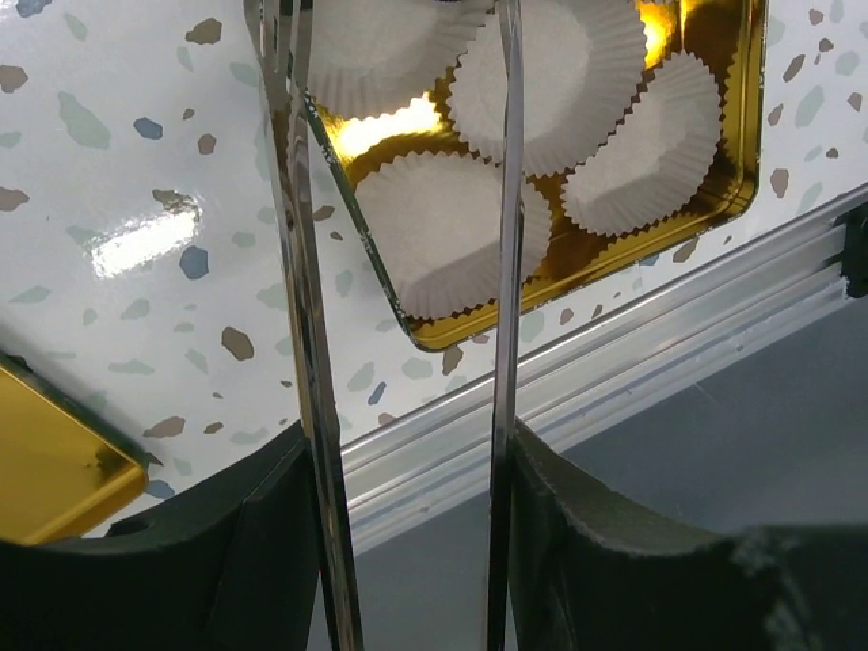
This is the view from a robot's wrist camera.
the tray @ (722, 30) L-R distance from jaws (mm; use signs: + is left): -121
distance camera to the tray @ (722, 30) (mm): 209
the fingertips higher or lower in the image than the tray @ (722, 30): lower
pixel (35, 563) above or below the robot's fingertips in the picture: below
